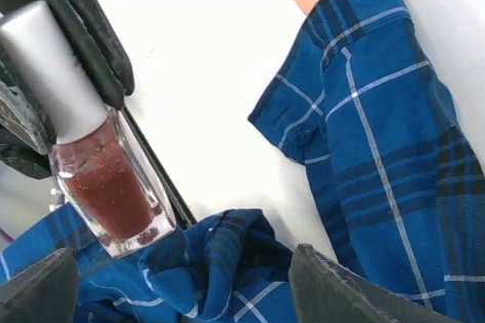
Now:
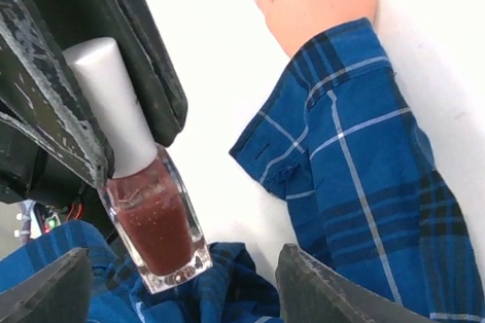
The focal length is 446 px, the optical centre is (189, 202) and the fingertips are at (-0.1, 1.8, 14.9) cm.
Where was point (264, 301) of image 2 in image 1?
[281, 267]
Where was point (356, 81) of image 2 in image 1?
[372, 36]
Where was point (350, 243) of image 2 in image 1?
[364, 206]
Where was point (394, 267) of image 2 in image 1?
[410, 229]
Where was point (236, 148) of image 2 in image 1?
[254, 114]
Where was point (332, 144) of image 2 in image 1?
[346, 104]
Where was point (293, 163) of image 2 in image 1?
[312, 126]
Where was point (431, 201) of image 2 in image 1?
[450, 159]
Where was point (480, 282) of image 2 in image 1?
out of view
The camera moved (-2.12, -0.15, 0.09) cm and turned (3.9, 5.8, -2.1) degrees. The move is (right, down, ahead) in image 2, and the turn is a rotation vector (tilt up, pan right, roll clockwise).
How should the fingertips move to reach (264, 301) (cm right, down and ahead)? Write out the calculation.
Match in image 1: (281, 267)
Lens distortion: small
Corrected for the turn = (281, 267) rotated by (-3.9, -5.8, 2.1) degrees = (233, 300)
Disparity in x = 233 - 264 = -31 px
Pixels from centre = 233 - 189 = 44 px
Depth = (focal length * move right - pixels from centre * move ahead) / disparity = (446 * (-2.12) - 44 * 0.09) / (-31) = (-945.52 - 3.96) / (-31) = -949.48 / (-31) = 30.6 cm
Right of the camera = (x - centre x) * depth / focal length = (264 - 189) * 30.6 / 446 = 5.1 cm
Down from the camera = (y - centre y) * depth / focal length = (301 - 202) * 30.6 / 446 = 6.8 cm
Offset = (right, down, depth) - fingertips = (5.1, 6.8, 30.6) - (-0.1, 1.8, 14.9) = (5.2, 5.0, 15.7) cm
Would closing now pinch that exact spot? no
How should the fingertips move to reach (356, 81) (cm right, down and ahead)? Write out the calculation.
Match in image 1: (372, 36)
Lens distortion: small
Corrected for the turn = (372, 36) rotated by (-3.9, -5.8, 2.1) degrees = (323, 80)
Disparity in x = 323 - 356 = -33 px
Pixels from centre = 323 - 189 = 134 px
Depth = (focal length * move right - pixels from centre * move ahead) / disparity = (446 * (-2.12) - 134 * 0.09) / (-33) = (-945.52 - 12.06) / (-33) = -957.58 / (-33) = 29.0 cm
Right of the camera = (x - centre x) * depth / focal length = (356 - 189) * 29.0 / 446 = 10.9 cm
Down from the camera = (y - centre y) * depth / focal length = (81 - 202) * 29.0 / 446 = -7.9 cm
Offset = (right, down, depth) - fingertips = (10.9, -7.9, 29.0) - (-0.1, 1.8, 14.9) = (11.0, -9.7, 14.1) cm
Would closing now pinch that exact spot? no
